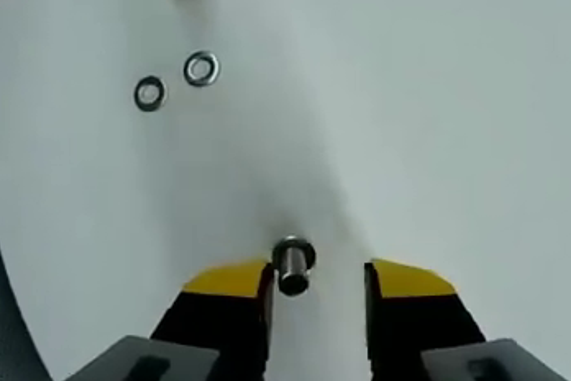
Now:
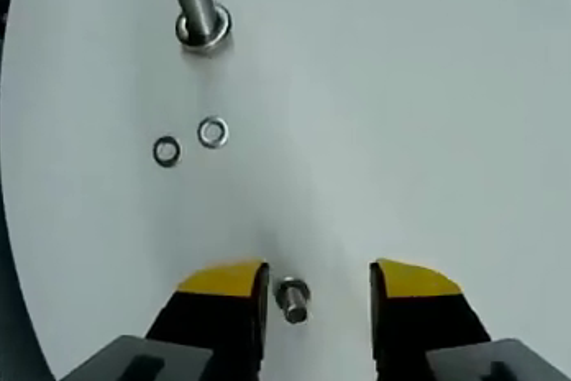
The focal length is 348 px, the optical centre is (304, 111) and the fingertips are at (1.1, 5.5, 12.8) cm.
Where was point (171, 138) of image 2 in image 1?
[155, 78]
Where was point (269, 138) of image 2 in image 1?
[266, 74]
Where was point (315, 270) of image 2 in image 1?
[321, 225]
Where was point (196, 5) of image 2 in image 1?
out of view
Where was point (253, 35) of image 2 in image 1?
out of view
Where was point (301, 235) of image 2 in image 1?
[303, 185]
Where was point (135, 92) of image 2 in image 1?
[117, 32]
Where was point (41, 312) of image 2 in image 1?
[27, 289]
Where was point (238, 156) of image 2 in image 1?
[230, 97]
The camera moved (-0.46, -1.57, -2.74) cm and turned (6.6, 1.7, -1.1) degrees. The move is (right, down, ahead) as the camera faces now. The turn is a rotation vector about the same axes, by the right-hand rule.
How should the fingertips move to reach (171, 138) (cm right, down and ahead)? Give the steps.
Match in image 1: (155, 78)
Lens distortion: too large to triangulate
Depth ≈ 20.2 cm
Right of the camera ≈ -8.2 cm
Down from the camera ≈ 1.7 cm
From the fingertips = (right, down, depth) - fingertips = (-8.2, 1.7, 20.2) - (1.1, 5.5, 12.8) = (-9.3, -3.8, 7.4) cm
Between the fingers? no
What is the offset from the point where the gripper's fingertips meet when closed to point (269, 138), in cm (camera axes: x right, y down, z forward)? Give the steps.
Match in image 1: (266, 74)
Lens distortion: small
Corrected for the turn = (266, 74) rotated by (-6.6, -1.7, 1.1) degrees = (256, 113)
Disparity in y = 113 - 138 = -25 px
Pixels from centre = 113 - 111 = 2 px
Depth = (focal length × move down - pixels from centre × move ahead) / disparity = (348 × (-1.57) - 2 × (-2.74)) / (-25) = (-546.36 - (-5.48)) / (-25) = -540.88 / (-25) = 21.6 cm
Right of the camera = (x - centre x) × depth / focal length = (269 - 304) × 21.6 / 348 = -2.2 cm
Down from the camera = (y - centre y) × depth / focal length = (138 - 111) × 21.6 / 348 = 1.7 cm
From the fingertips = (right, down, depth) - fingertips = (-2.2, 1.7, 21.6) - (1.1, 5.5, 12.8) = (-3.3, -3.8, 8.8) cm
Between the fingers? no
